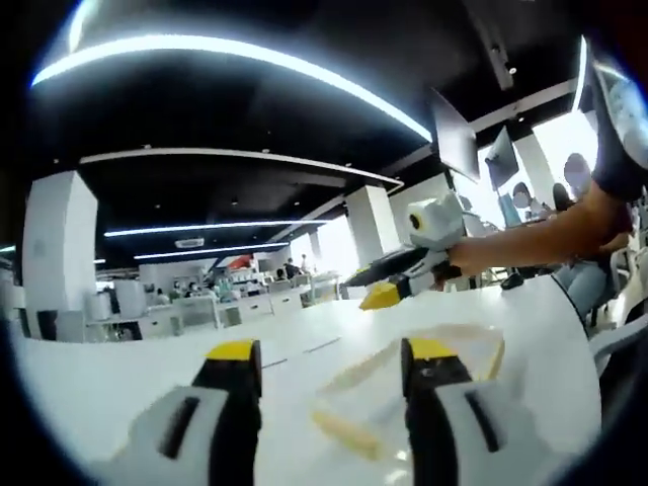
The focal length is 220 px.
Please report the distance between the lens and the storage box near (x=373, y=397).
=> 0.235 metres.
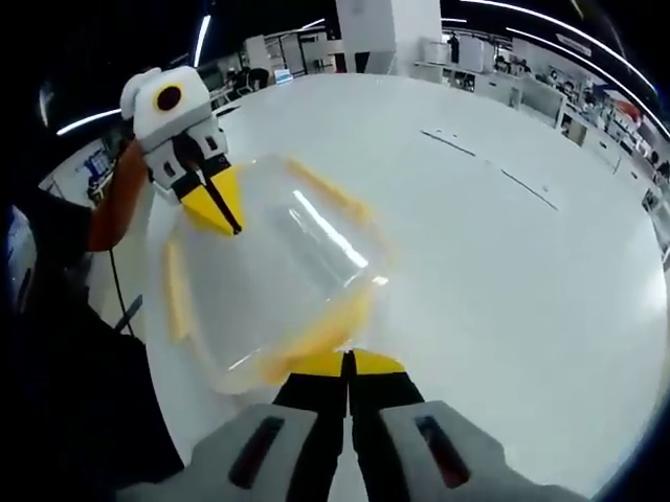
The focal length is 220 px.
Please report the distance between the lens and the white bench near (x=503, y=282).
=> 0.176 metres.
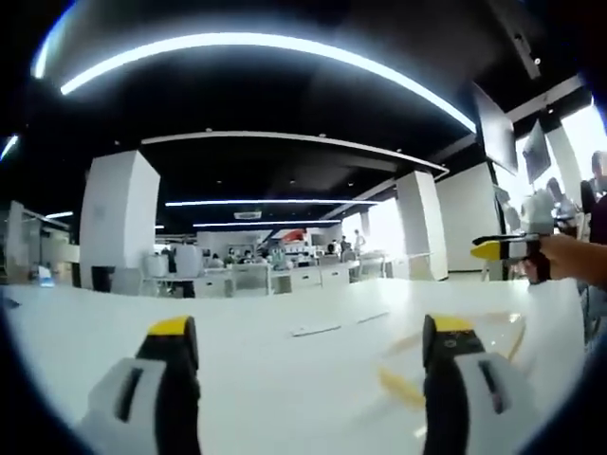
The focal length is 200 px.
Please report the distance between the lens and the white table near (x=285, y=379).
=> 0.249 metres.
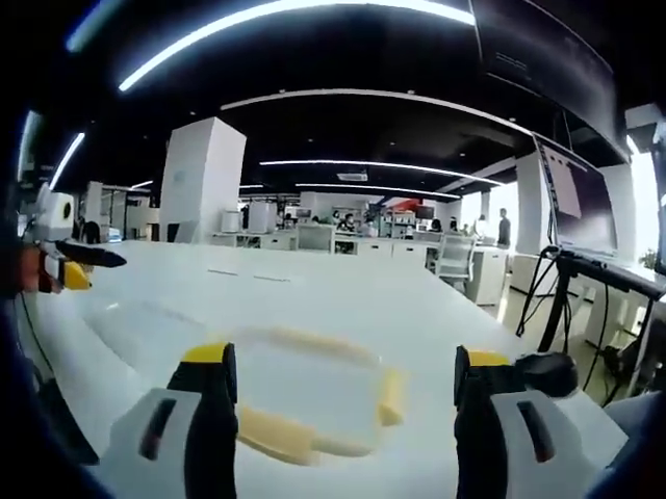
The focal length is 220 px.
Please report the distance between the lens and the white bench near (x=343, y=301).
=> 0.450 metres.
